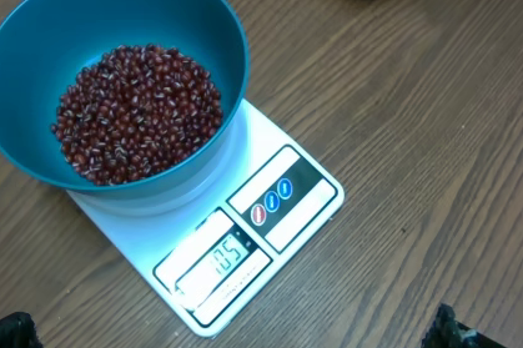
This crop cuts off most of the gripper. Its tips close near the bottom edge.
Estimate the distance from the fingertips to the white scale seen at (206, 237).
About 19.8 cm
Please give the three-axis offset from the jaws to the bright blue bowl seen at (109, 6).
9.5 cm left, then 6.5 cm up, then 25.6 cm forward
